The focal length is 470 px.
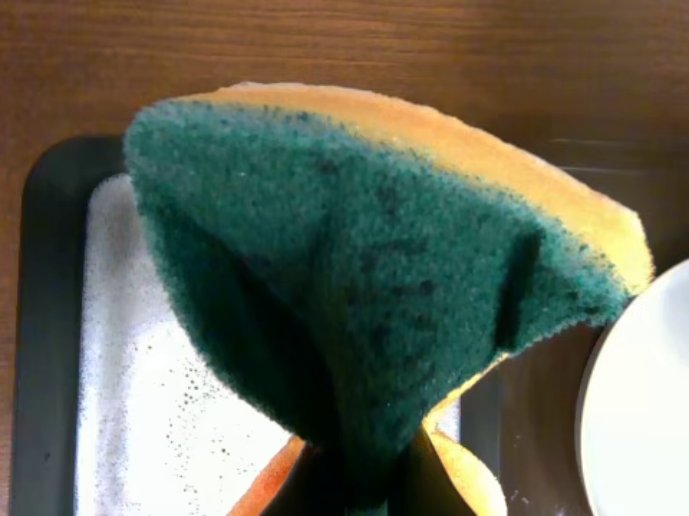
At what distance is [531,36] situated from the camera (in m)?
0.24

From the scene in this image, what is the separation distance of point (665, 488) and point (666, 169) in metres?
0.17

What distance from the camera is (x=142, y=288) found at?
22.3 centimetres

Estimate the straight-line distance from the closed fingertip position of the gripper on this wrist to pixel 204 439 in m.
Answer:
0.15

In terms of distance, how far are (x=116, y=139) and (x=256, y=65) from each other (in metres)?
0.08

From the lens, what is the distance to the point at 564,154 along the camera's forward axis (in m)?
0.24

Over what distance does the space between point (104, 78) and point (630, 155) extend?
273mm

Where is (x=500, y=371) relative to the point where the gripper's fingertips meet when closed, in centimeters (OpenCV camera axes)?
(7.3, 2.4, 13.5)

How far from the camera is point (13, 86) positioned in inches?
9.03

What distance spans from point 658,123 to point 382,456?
26.6 cm

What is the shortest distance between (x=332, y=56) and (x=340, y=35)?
0.041 feet

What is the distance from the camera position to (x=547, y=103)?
0.24 metres

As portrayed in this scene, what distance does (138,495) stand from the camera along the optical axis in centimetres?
21.6

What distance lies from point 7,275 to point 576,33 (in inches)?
12.29

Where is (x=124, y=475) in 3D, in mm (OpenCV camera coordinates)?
(-100, 99, 216)

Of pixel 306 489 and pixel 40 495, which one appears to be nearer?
pixel 306 489

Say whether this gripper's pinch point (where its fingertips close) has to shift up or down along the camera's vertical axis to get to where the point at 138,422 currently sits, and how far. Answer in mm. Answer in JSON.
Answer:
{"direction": "down", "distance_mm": 41}

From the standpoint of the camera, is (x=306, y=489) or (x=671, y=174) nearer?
(x=306, y=489)

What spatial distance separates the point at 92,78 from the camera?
23.2cm

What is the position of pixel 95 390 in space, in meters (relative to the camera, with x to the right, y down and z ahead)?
(-0.113, 0.061, 0.219)

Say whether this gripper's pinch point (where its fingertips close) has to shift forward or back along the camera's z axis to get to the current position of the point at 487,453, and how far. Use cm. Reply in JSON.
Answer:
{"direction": "forward", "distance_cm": 13.1}

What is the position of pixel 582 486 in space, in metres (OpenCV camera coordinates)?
(0.121, 0.117, 0.228)

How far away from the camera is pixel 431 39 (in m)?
0.24

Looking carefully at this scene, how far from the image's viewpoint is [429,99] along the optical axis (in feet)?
0.79
